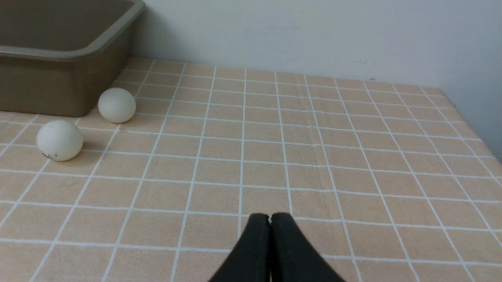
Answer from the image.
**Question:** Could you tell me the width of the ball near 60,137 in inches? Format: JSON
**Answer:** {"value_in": 1.5}

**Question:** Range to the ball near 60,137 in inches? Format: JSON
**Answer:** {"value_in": 13.1}

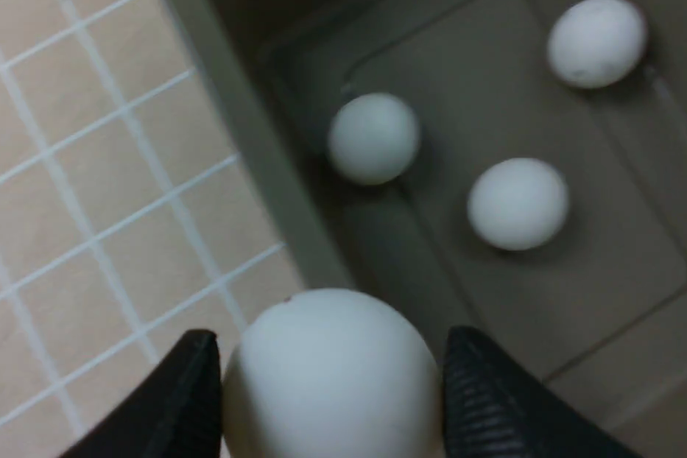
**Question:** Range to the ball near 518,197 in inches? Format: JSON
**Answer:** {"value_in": 10.9}

